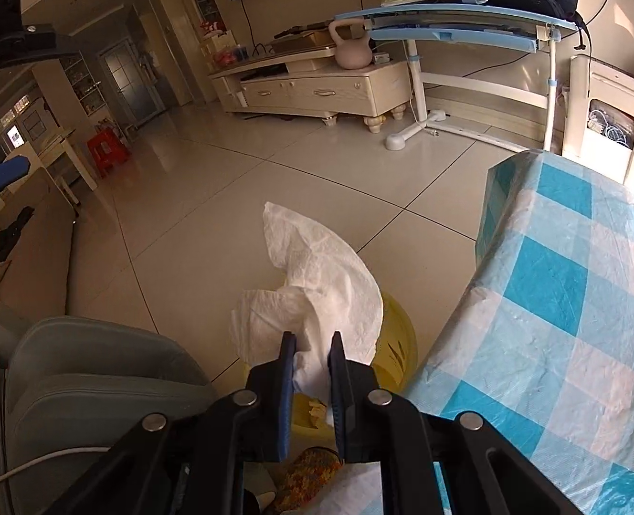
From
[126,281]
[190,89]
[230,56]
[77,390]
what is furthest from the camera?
[190,89]

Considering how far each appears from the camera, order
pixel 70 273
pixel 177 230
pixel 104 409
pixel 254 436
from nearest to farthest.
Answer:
pixel 254 436 → pixel 104 409 → pixel 177 230 → pixel 70 273

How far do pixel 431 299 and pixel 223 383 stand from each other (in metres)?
0.517

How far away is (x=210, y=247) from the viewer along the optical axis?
98.9 centimetres

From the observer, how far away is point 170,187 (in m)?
1.517

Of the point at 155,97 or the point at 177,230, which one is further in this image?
the point at 155,97

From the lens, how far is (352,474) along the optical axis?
10.6cm

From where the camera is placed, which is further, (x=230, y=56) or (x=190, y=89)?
(x=190, y=89)

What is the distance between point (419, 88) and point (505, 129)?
1.439ft

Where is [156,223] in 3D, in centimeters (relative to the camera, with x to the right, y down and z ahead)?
(-77.3, -17.3, 126.1)

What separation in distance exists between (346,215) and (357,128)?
675 mm

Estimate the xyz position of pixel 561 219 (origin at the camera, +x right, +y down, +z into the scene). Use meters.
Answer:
(0.186, -0.032, 0.164)

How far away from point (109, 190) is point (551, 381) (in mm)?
2812

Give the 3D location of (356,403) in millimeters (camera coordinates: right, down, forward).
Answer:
(12, 42, 78)

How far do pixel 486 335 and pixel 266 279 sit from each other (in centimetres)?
71.4

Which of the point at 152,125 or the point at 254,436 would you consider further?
the point at 152,125

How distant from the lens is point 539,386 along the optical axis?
0.105 meters

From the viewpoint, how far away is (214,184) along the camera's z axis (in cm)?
133.8

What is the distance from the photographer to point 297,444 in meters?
0.487

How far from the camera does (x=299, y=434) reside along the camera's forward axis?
27.9 cm

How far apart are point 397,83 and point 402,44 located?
21.4cm

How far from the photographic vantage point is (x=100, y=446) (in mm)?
264

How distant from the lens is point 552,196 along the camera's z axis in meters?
0.181
